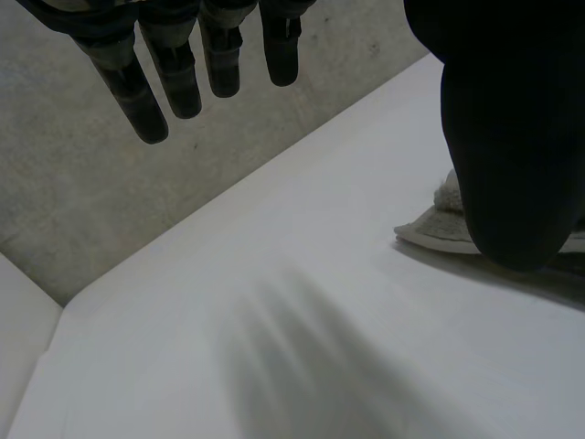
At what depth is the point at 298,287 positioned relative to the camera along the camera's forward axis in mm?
318

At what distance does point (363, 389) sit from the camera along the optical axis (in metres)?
0.21

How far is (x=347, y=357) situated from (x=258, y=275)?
0.16 m

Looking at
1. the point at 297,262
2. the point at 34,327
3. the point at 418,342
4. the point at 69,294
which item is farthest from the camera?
the point at 69,294

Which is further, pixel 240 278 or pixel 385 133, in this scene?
pixel 385 133

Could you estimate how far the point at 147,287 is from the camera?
1.607ft

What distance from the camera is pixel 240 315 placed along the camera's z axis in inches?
12.81

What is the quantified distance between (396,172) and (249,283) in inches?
8.06

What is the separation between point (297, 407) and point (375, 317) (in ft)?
0.25

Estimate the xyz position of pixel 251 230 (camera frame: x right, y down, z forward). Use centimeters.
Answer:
(-5.4, 1.0, 47.2)

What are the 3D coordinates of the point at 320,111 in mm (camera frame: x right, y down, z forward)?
(55, -228, 732)

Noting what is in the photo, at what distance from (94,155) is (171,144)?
12.5 cm

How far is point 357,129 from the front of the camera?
59.9cm

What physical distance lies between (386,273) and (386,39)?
644 millimetres

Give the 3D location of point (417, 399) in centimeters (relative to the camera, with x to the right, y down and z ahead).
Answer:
(6.5, 9.2, 18.6)

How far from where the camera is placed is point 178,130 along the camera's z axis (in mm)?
636

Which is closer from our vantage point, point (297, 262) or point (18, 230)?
point (297, 262)

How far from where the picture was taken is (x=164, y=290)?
453 mm

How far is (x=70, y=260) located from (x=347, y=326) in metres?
0.56

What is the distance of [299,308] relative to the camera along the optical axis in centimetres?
29.4

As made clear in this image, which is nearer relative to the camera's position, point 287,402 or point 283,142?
point 287,402

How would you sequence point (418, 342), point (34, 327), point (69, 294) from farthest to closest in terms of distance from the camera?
1. point (69, 294)
2. point (34, 327)
3. point (418, 342)

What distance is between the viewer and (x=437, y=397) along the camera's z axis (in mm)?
182
